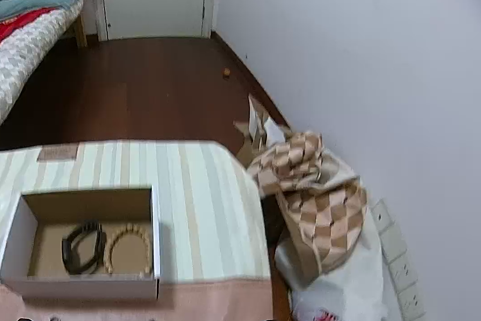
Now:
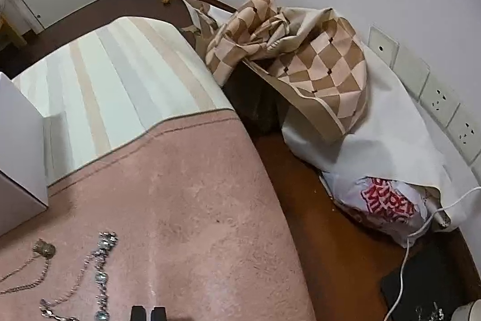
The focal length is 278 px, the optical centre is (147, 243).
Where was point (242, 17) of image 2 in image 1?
[291, 157]
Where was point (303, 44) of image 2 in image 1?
[323, 194]
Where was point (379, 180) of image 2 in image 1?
[329, 315]
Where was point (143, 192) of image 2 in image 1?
[216, 316]
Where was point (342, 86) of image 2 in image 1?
[335, 241]
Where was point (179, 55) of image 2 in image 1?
[255, 223]
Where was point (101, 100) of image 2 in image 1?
[200, 233]
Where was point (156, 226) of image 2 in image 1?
out of view
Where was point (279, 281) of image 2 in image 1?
out of view
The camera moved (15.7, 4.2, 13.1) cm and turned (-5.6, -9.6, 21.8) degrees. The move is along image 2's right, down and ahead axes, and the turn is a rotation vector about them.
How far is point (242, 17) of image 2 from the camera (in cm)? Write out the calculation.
Match in image 1: (291, 157)
Lens distortion: too large to triangulate
Estimated depth ≈ 41.4 cm
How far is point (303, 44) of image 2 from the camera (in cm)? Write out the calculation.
Match in image 1: (323, 194)
Lens distortion: too large to triangulate
Estimated depth ≈ 42.2 cm
